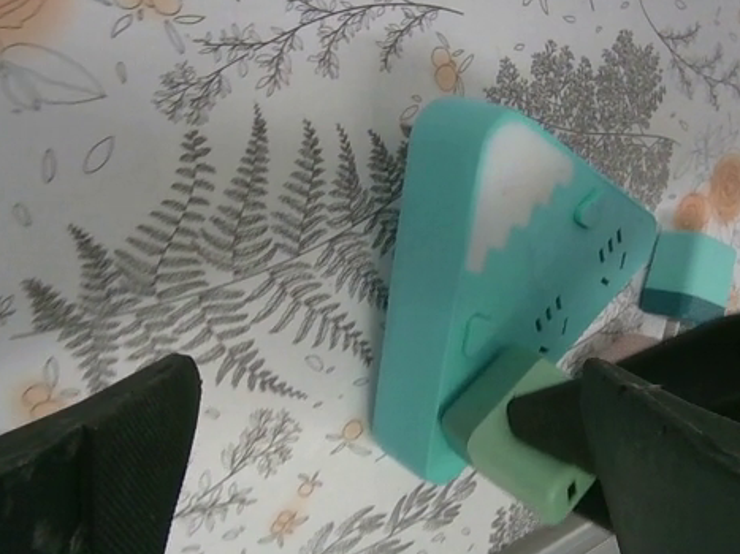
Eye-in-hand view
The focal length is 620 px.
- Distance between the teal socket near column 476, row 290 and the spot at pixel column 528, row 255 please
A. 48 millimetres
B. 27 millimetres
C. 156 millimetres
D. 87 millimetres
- B.
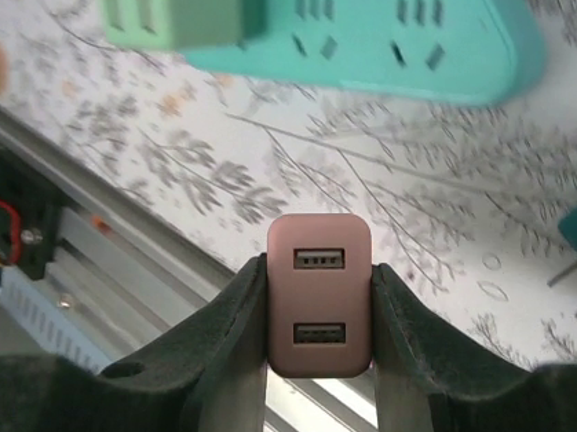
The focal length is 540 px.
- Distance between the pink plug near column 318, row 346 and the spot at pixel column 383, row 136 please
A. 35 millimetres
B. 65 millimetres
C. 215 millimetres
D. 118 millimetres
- D.
